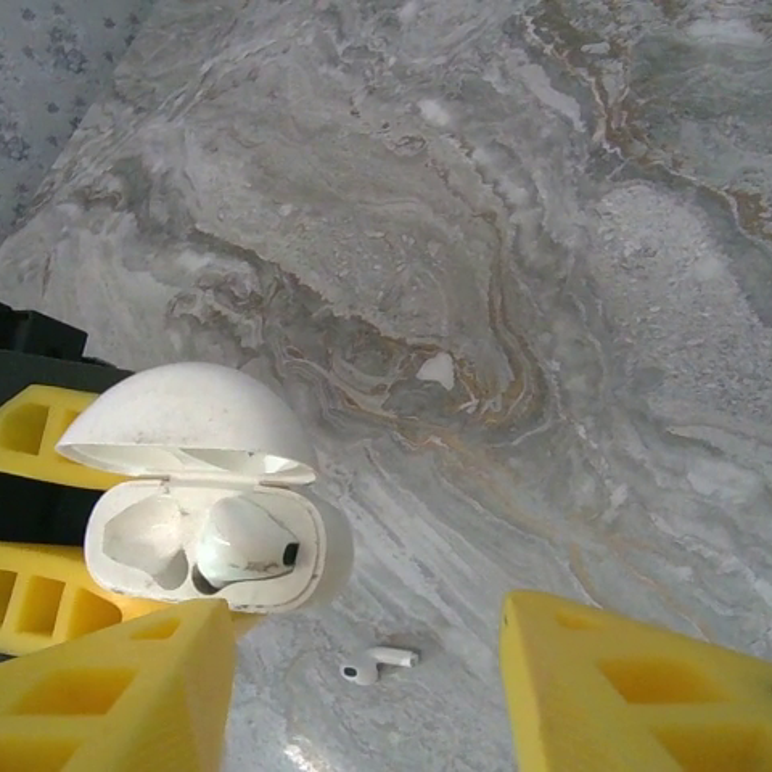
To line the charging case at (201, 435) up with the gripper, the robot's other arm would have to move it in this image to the right.
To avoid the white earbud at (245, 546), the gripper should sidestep right.
